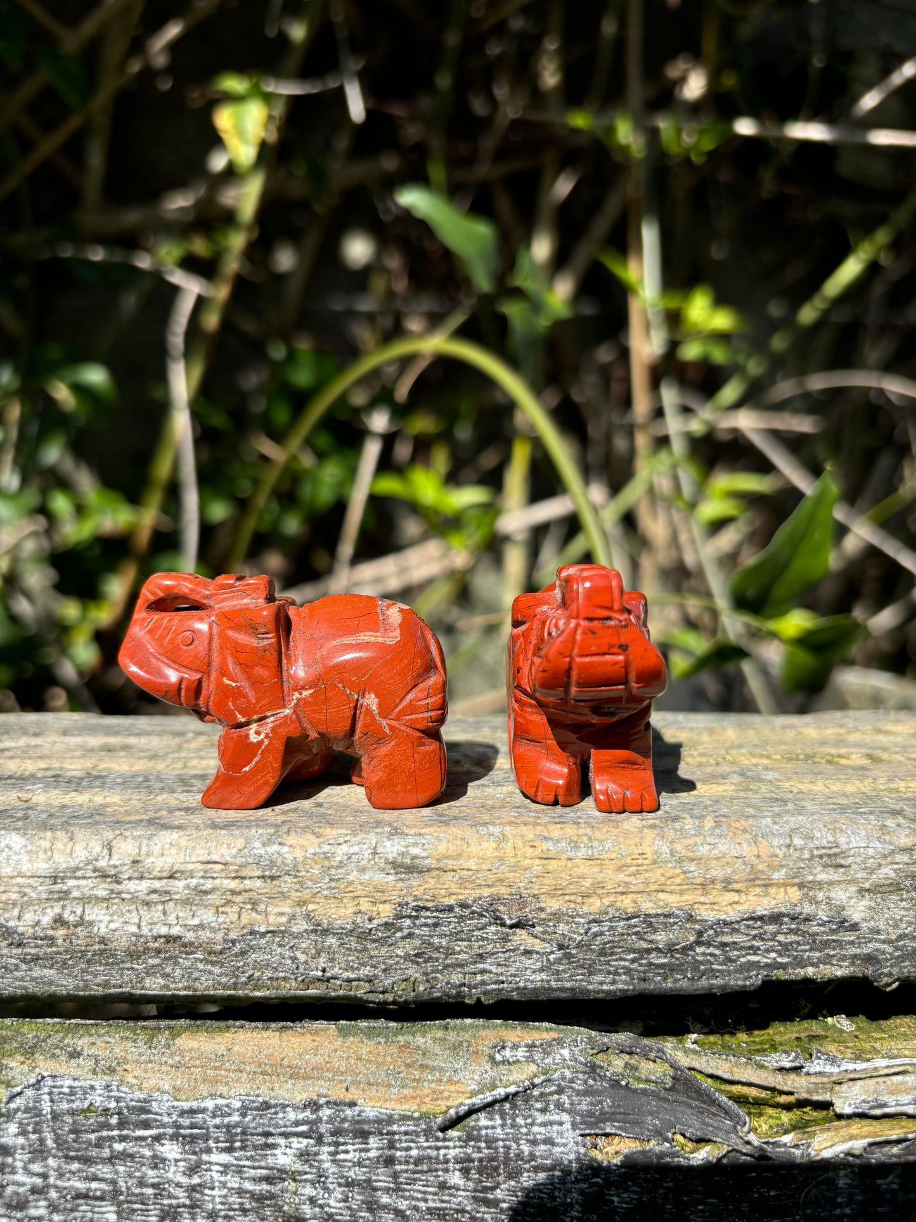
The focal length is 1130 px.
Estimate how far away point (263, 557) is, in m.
0.313
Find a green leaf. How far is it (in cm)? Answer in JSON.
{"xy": [790, 556], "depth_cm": 21.9}
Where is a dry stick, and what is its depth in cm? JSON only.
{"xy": [686, 474], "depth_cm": 27.6}
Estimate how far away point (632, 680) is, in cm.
15.9
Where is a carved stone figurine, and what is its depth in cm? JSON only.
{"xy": [296, 686], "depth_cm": 16.8}
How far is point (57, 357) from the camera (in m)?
0.252
